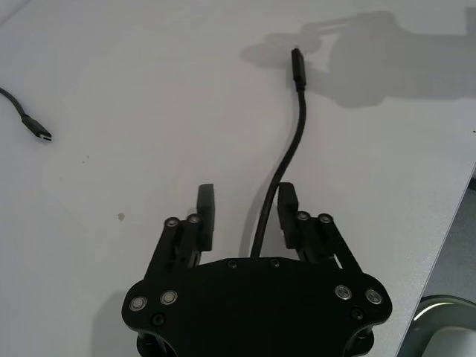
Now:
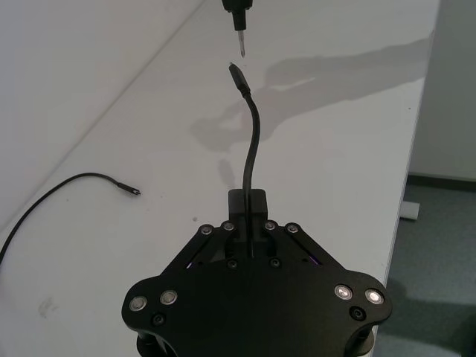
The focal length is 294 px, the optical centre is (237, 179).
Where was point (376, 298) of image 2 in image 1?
on the gripper
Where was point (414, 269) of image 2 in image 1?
hidden
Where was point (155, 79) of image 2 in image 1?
out of view
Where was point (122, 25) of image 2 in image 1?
out of view
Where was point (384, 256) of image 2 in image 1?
[392, 348]
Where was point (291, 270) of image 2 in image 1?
on the gripper
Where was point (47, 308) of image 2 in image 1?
out of view
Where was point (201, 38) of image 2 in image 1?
out of view
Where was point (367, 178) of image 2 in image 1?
[397, 211]
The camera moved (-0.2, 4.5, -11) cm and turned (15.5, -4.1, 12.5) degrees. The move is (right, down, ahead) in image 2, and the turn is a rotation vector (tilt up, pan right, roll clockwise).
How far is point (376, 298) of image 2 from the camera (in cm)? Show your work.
Match in image 1: it moves with the camera, so can't triangulate
Depth: about 9.7 cm
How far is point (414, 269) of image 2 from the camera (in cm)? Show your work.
Match in image 1: hidden, so can't triangulate
Depth: about 80.9 cm
